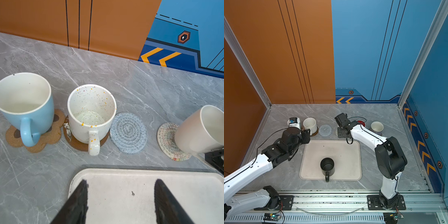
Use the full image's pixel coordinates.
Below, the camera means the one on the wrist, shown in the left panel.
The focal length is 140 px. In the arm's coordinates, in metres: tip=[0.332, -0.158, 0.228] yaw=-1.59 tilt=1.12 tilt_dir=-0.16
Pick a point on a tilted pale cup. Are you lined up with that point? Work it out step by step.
Tilted pale cup: at (204, 129)
Going straight down, the gripper lands at: (88, 207)
Gap right in the picture ≈ 0.186 m
Gap up in the picture ≈ 0.107 m
Picture right, in the arm's axes = (cos(yaw), sin(yaw)) = (cos(-1.59), sin(-1.59)) = (-0.019, -1.000)
Picture up, in the arm's axes = (-sin(yaw), cos(yaw)) = (1.000, -0.019)
Move = gap right · picture right + gap up · picture up = 0.186 · (-0.019, -1.000) + 0.107 · (1.000, -0.019) = (0.103, -0.188) m
New position = tip + move = (0.332, -0.158) + (0.103, -0.188) = (0.435, -0.346) m
Distance to move = √(0.103² + (-0.188)²) = 0.214 m
Lined up (within 0.02 m)? 0.214 ≥ 0.02, so no
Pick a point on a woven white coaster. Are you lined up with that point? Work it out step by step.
Woven white coaster: at (168, 137)
Going straight down, the gripper lands at: (88, 207)
Gap right in the picture ≈ 0.195 m
Gap up in the picture ≈ 0.150 m
Picture right, in the arm's axes = (cos(yaw), sin(yaw)) = (cos(-1.59), sin(-1.59)) = (-0.019, -1.000)
Picture up, in the arm's axes = (-sin(yaw), cos(yaw)) = (1.000, -0.019)
Move = gap right · picture right + gap up · picture up = 0.195 · (-0.019, -1.000) + 0.150 · (1.000, -0.019) = (0.146, -0.198) m
New position = tip + move = (0.332, -0.158) + (0.146, -0.198) = (0.478, -0.356) m
Distance to move = √(0.146² + (-0.198)²) = 0.246 m
Lined up (within 0.02 m)? 0.246 ≥ 0.02, so no
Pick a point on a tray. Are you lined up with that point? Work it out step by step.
Tray: at (185, 190)
Going straight down, the gripper lands at: (88, 207)
Gap right in the picture ≈ 0.215 m
Gap up in the picture ≈ 0.029 m
Picture right, in the arm's axes = (cos(yaw), sin(yaw)) = (cos(-1.59), sin(-1.59)) = (-0.019, -1.000)
Picture up, in the arm's axes = (-sin(yaw), cos(yaw)) = (1.000, -0.019)
Move = gap right · picture right + gap up · picture up = 0.215 · (-0.019, -1.000) + 0.029 · (1.000, -0.019) = (0.025, -0.216) m
New position = tip + move = (0.332, -0.158) + (0.025, -0.216) = (0.357, -0.374) m
Distance to move = √(0.025² + (-0.216)²) = 0.217 m
Lined up (within 0.02 m)? 0.217 ≥ 0.02, so no
